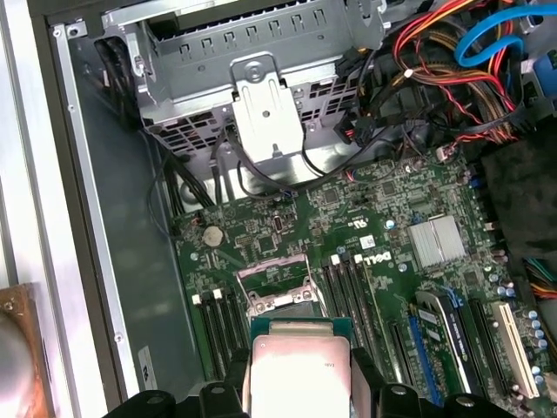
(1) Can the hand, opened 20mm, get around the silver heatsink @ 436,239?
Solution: nope
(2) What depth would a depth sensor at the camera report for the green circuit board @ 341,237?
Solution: 341mm
